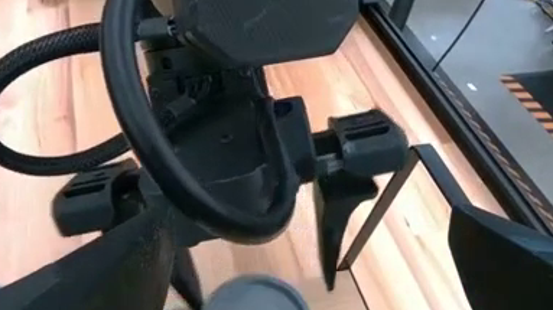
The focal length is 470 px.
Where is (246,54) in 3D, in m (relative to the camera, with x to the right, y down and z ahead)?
(-0.010, -0.032, 0.150)

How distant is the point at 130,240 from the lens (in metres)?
0.085

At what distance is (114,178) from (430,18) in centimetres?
246.6

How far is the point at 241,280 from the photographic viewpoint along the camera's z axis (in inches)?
12.62

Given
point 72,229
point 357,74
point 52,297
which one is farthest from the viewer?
point 357,74

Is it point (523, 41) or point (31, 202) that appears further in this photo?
point (523, 41)

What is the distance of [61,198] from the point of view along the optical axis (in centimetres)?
24.3

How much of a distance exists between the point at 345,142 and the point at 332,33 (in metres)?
0.081

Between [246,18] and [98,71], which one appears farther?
[98,71]

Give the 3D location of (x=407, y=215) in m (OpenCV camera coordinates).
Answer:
(0.123, 0.056, 0.441)

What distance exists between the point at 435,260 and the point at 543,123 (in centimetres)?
187.6

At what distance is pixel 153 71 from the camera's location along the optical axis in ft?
0.684

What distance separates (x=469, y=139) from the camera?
0.504 m

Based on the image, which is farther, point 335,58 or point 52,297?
point 335,58

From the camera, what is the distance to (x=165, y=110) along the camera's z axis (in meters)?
0.202

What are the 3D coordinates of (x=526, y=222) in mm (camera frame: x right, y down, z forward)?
(235, 64, 443)

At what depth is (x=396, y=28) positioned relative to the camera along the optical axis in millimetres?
622

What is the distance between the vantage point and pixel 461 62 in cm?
220.5

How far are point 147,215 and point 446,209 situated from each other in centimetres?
40.5

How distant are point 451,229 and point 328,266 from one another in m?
0.190

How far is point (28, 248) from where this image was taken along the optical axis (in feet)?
1.162

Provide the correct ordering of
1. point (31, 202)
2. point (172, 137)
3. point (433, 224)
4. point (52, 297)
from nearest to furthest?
1. point (52, 297)
2. point (172, 137)
3. point (31, 202)
4. point (433, 224)

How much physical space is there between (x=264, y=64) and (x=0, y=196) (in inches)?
12.60
